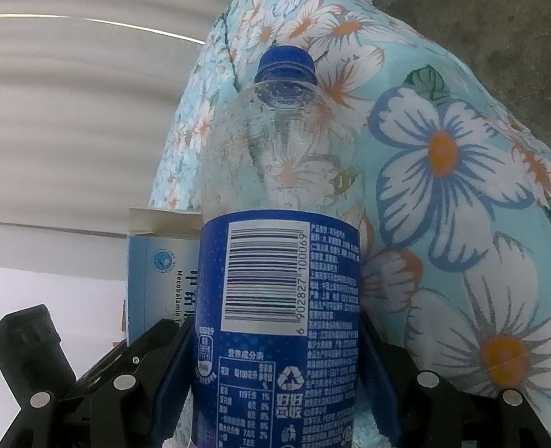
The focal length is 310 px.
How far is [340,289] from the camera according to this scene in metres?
0.09

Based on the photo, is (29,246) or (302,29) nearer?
(302,29)

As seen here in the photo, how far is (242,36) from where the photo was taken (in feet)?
0.99

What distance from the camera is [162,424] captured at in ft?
0.21

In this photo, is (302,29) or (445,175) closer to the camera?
(445,175)

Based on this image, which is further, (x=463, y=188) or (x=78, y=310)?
(x=78, y=310)

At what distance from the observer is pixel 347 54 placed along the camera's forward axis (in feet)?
0.49

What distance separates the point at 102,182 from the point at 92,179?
2.07 inches

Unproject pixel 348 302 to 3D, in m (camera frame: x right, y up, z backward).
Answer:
(0.023, -0.024, -0.091)

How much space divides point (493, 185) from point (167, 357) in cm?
11.9

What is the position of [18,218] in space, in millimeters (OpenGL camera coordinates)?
(-1393, 63, -1245)

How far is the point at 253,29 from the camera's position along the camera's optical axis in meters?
0.28

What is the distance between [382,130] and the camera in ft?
0.41

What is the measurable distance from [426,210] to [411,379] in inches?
2.33

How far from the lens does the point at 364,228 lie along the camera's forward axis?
12.7cm

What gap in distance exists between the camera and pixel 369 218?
0.411 ft

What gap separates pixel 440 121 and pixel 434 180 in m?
0.03

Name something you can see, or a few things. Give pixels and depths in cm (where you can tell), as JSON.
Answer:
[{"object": "box", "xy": [157, 275]}, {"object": "empty Pepsi bottle", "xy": [277, 155], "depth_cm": 10.4}]
